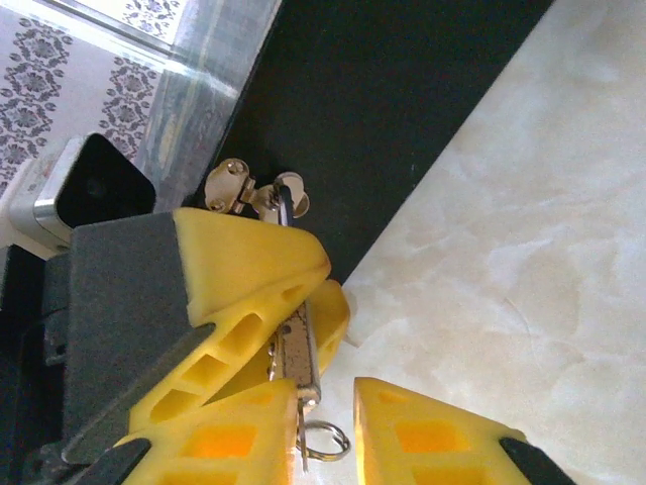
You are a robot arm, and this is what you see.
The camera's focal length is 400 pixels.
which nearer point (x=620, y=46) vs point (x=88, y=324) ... point (x=88, y=324)
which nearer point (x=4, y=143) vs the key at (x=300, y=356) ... the key at (x=300, y=356)
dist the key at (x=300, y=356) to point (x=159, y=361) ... 3.4 cm
